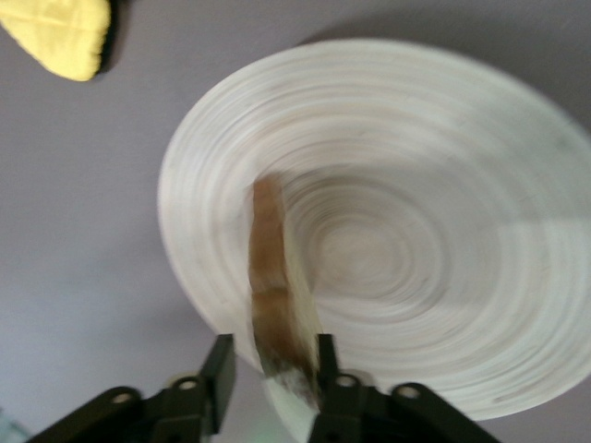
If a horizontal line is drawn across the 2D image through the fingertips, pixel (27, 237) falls above it.
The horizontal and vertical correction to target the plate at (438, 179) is 3.6 in to the right and 3.1 in up.
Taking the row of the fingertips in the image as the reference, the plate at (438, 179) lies above it.
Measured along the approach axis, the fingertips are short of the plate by 1.9 in.
